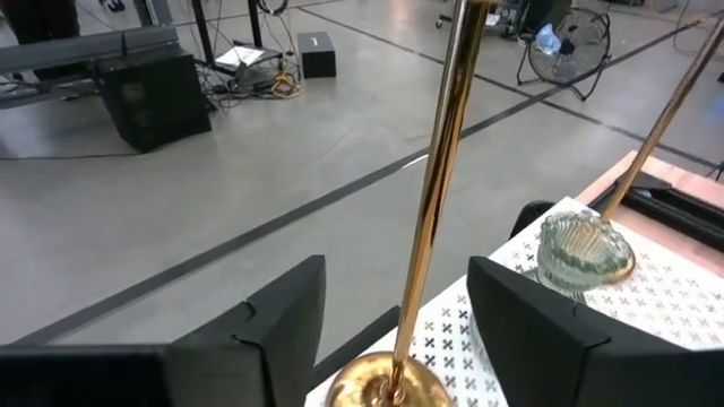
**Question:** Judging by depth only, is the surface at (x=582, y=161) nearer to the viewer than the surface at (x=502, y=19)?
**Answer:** Yep

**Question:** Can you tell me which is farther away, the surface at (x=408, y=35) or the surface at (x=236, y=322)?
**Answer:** The surface at (x=408, y=35)

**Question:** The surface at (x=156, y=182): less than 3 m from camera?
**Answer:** Yep

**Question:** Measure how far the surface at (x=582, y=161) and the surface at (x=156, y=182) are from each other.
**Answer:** Roughly 2.42 m

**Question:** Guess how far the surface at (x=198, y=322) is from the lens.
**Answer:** Roughly 1.32 m

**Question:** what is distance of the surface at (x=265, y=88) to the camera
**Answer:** Roughly 2.85 m

